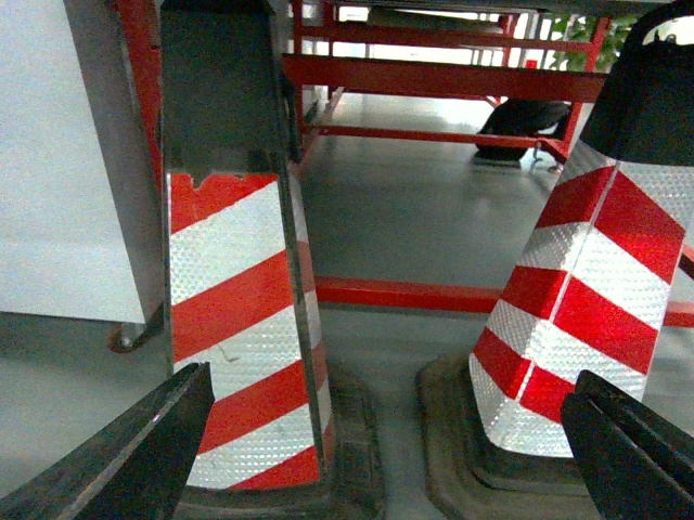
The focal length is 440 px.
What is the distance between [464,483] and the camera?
648 mm

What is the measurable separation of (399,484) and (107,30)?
2.761 feet

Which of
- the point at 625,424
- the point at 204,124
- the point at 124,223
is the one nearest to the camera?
the point at 625,424

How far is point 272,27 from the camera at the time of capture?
351mm

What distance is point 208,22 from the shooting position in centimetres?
34.0

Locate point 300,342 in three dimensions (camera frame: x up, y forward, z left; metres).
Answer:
(-0.078, 0.464, 0.058)

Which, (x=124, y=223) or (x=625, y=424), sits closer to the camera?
(x=625, y=424)

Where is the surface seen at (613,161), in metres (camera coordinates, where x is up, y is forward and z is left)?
(0.118, 0.459, -0.278)

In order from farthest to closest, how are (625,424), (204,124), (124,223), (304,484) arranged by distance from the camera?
(124,223) → (304,484) → (204,124) → (625,424)

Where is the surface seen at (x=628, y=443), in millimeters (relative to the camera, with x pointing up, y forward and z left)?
(-33, 81, -52)

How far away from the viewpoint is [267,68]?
0.35 metres

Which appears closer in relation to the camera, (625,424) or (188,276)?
(625,424)

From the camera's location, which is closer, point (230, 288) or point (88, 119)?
point (230, 288)

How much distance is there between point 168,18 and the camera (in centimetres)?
33.9

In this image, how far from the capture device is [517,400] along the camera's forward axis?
0.59 meters

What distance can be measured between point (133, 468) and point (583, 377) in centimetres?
9.6

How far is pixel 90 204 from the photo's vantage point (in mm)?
712

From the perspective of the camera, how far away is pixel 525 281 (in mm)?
605

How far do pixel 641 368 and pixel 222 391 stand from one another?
0.53 metres

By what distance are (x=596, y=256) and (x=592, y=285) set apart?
0.04 meters

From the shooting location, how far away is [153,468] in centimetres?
7.9

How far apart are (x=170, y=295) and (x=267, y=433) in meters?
0.21

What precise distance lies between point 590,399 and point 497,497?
2.097ft
